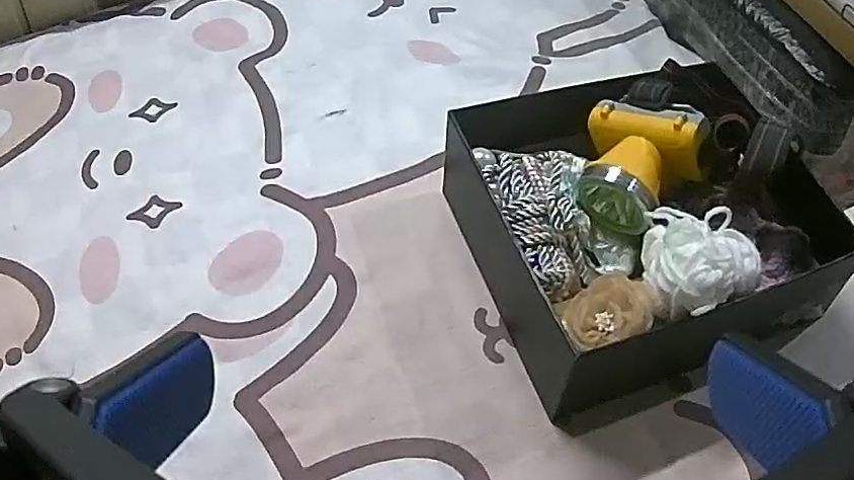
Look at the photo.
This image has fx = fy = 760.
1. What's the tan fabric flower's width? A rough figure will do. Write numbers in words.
two inches
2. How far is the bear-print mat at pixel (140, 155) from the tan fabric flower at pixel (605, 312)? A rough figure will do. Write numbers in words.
thirteen inches
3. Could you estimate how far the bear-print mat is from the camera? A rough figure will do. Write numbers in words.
twenty inches
